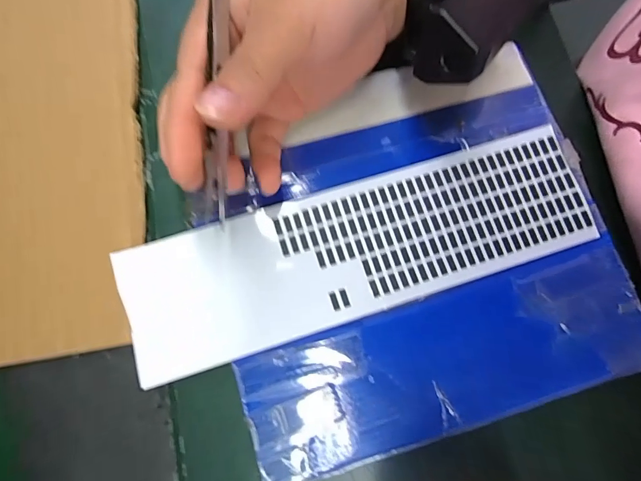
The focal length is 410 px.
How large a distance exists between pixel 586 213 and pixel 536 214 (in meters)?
0.027

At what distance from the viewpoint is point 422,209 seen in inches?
8.25

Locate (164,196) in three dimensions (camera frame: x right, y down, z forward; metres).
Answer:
(-0.082, -0.023, 0.214)

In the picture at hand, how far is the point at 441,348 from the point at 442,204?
0.072 meters

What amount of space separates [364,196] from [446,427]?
117mm

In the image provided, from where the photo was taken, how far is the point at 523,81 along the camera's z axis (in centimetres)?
23.4

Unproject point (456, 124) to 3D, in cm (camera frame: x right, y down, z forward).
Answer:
(7.5, -6.4, 22.5)

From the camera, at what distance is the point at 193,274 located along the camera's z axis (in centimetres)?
19.6

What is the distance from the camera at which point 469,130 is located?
22.3 centimetres

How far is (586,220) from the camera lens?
212mm

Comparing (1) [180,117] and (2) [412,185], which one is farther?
(2) [412,185]

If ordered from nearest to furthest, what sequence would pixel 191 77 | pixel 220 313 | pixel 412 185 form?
pixel 191 77 → pixel 220 313 → pixel 412 185

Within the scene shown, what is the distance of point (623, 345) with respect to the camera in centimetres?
20.1

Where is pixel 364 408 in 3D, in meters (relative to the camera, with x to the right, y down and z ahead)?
(0.020, 0.078, 0.189)

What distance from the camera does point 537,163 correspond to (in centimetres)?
21.7

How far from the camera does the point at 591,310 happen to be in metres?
0.205

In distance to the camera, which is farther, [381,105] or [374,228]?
[381,105]

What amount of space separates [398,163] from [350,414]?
0.127 metres

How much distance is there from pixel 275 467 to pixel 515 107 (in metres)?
0.224

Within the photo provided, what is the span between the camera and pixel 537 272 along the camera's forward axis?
20.6cm

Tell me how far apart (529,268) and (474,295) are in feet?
0.106

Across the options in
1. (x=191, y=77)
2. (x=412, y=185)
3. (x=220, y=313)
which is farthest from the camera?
(x=412, y=185)
